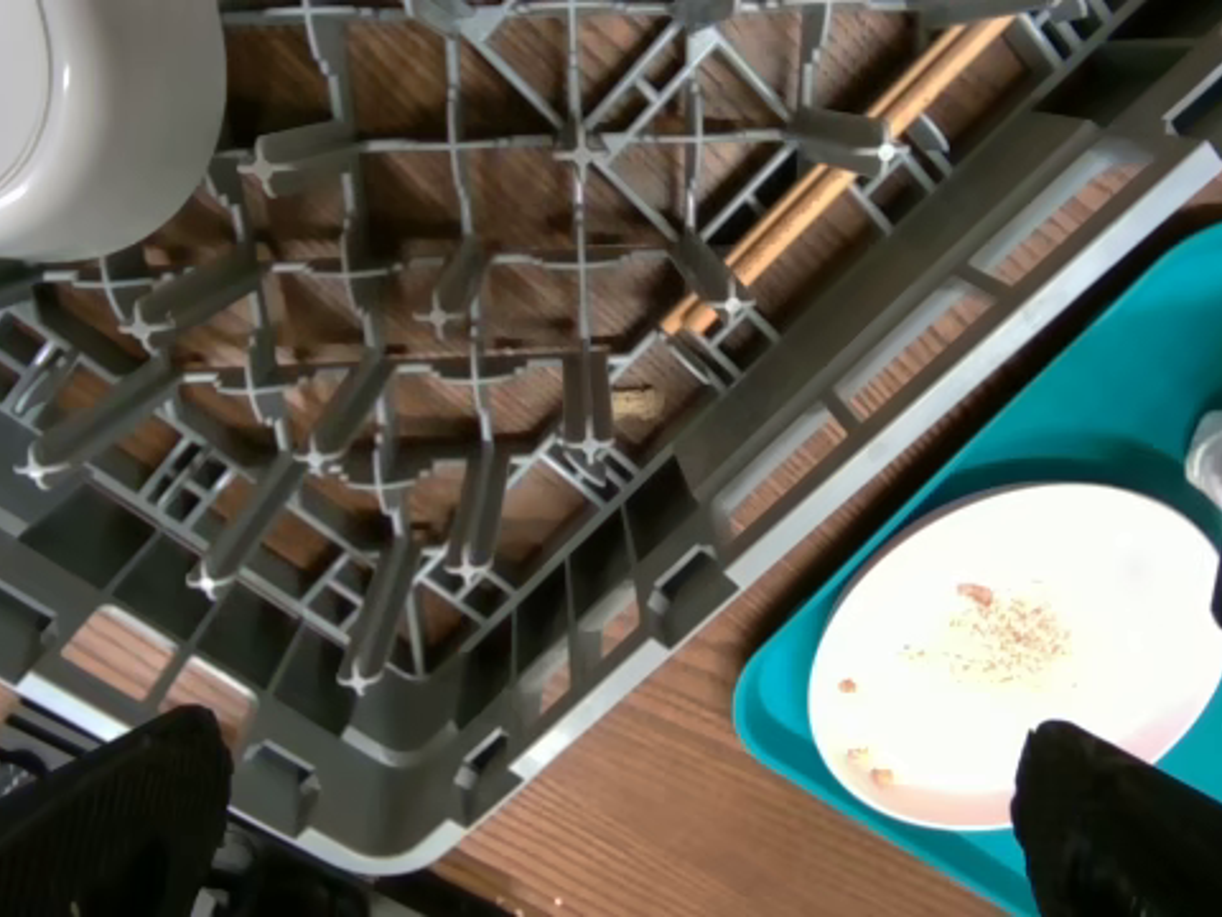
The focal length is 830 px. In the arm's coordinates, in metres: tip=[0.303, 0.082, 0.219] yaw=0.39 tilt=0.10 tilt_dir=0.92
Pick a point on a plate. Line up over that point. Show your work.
Plate: at (1022, 620)
Going straight down, the gripper lands at: (576, 315)
Gap right in the picture ≈ 0.196 m
Gap up in the picture ≈ -0.140 m
Picture right, in the arm's axes = (cos(yaw), sin(yaw)) = (cos(0.39), sin(0.39)) = (0.925, 0.380)
Picture up, in the arm's axes = (-sin(yaw), cos(yaw)) = (-0.380, 0.925)
Move = gap right × picture right + gap up × picture up = 0.196 × (0.925, 0.380) + (-0.140) × (-0.380, 0.925) = (0.235, -0.055) m
New position = tip + move = (0.303, 0.082) + (0.235, -0.055) = (0.538, 0.027) m
Distance to move = √(0.235² + (-0.055)²) = 0.241 m
Lined up before moving (within 0.02 m)? 0.241 ≥ 0.02, so no
